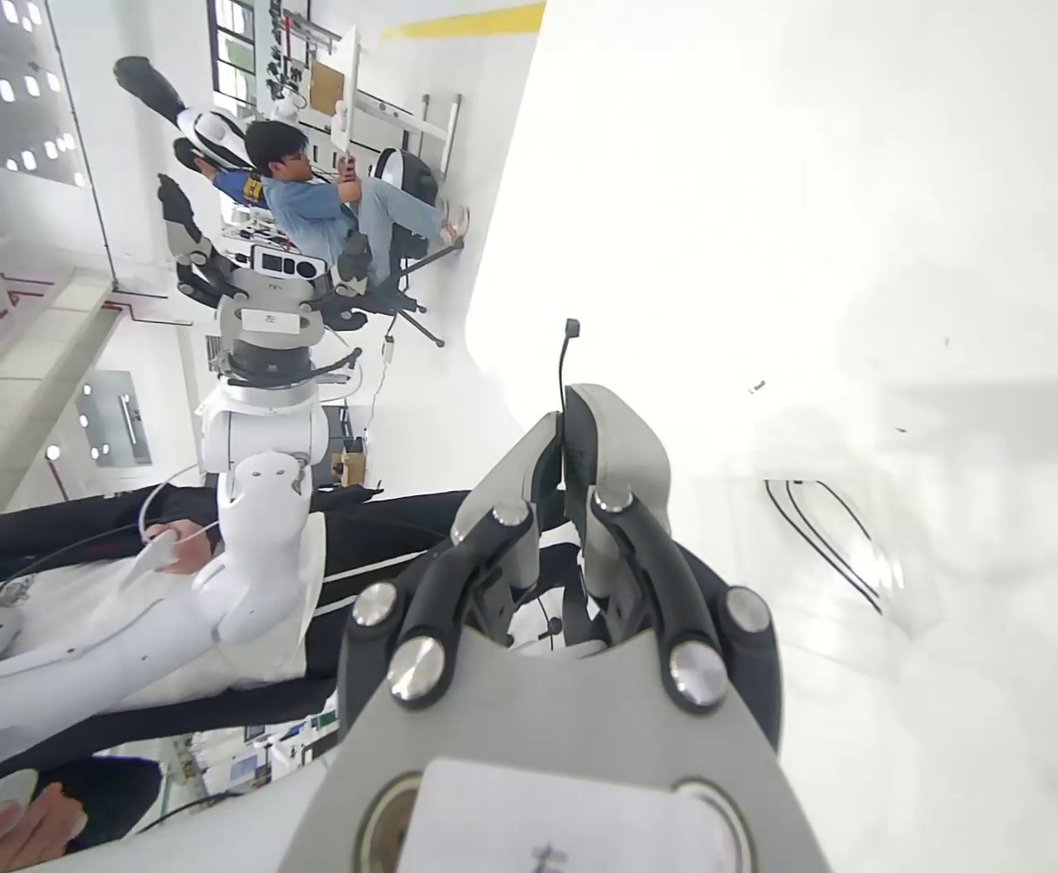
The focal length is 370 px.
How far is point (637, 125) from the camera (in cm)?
33.1
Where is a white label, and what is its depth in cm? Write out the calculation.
Pixel: (571, 816)
Edges: (412, 816), (738, 816)
Apparent span = 738 - 412 = 326 px
Actual span ~ 3.9 cm
Depth = focal length * actual span / apparent span = 370 * 3.9 / 326 = 4.4 cm
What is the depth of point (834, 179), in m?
0.214
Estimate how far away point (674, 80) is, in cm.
30.1
